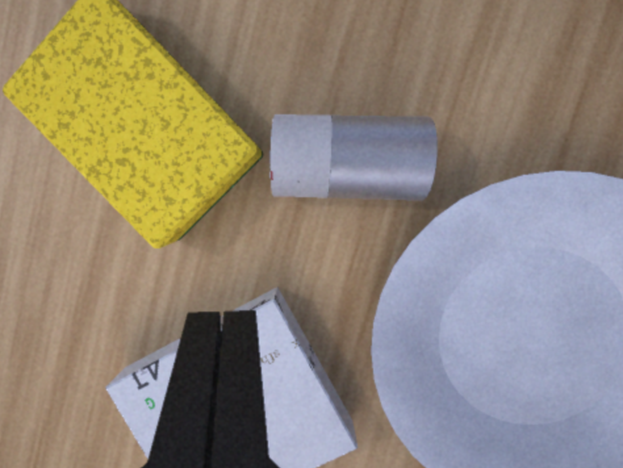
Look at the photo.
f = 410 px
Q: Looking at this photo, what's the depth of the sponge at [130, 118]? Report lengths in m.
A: ~0.155 metres
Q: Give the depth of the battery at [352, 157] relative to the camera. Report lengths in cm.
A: ~15.4 centimetres
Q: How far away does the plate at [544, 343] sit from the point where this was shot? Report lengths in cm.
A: ~19.3 centimetres
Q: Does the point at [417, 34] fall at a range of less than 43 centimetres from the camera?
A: yes
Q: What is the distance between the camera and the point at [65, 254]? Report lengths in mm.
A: ~189 millimetres
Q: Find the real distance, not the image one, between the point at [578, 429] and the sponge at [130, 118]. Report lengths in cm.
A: ~23.2 centimetres
